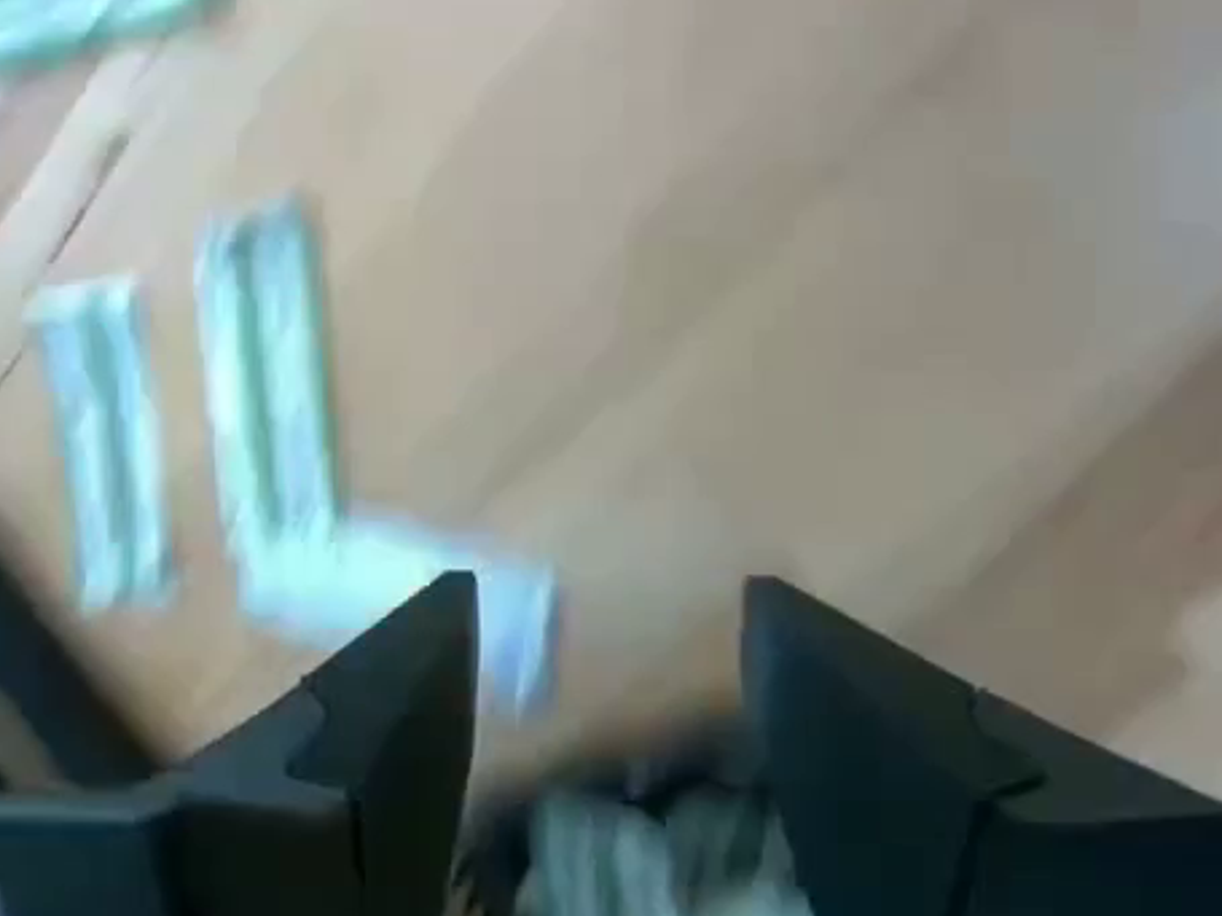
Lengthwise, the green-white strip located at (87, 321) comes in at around 9.5 centimetres.
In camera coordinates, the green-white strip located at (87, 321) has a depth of 25.5 centimetres.
